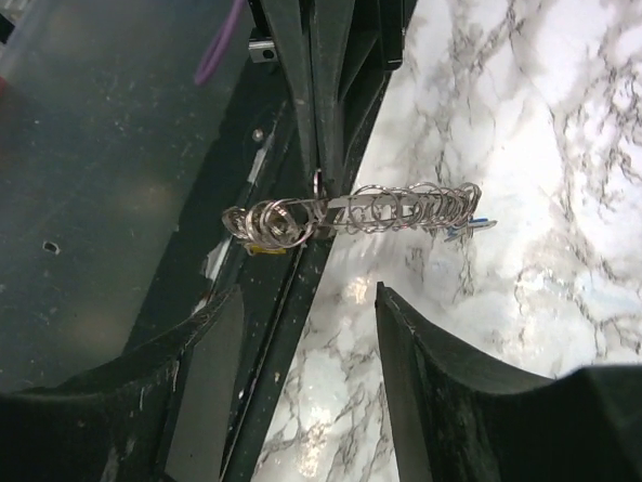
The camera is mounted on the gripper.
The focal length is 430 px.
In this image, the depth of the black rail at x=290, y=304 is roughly 35 cm.
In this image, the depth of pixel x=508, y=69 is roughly 37 cm.
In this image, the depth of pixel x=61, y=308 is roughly 41 cm.
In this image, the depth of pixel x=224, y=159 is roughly 42 cm.
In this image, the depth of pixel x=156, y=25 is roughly 51 cm.
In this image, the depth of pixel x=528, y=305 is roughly 30 cm.
